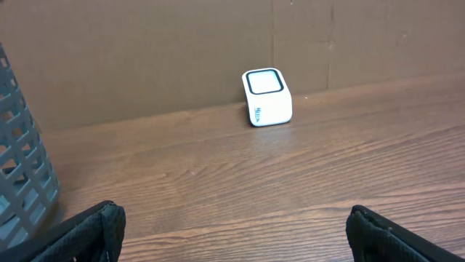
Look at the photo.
**Question:** What is the lateral distance, with direction, from the gripper tips to the grey basket at (30, 185), in mm?
**Answer:** That's 232 mm left.

**Question:** Ignoring left-right and up-down, how far ahead of the fingers along the gripper's pointing direction is the grey basket at (30, 185), in mm?
**Answer:** Roughly 141 mm.

